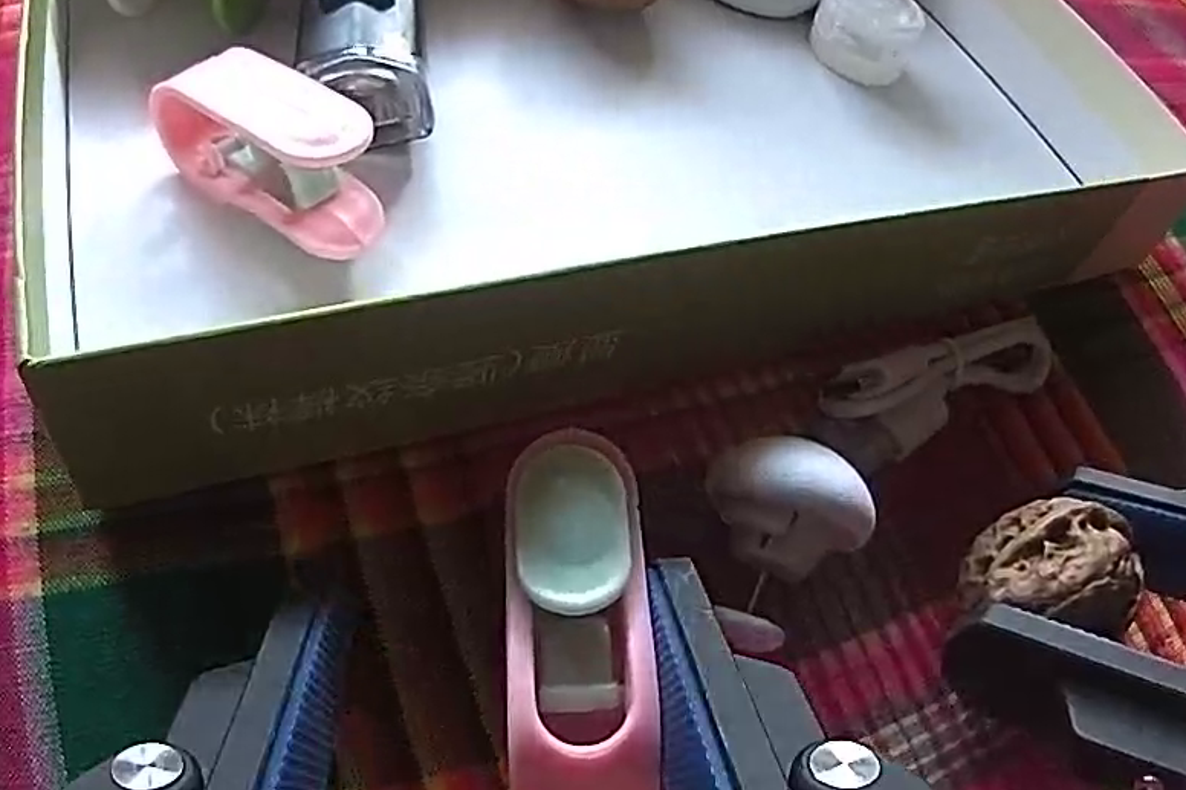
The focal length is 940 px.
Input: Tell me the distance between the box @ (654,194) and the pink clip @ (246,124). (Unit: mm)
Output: 81 mm.
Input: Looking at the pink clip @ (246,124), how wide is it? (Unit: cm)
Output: 2.5 cm.
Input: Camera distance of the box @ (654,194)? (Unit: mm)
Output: 182 mm.
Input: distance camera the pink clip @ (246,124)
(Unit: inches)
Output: 5.7 in.
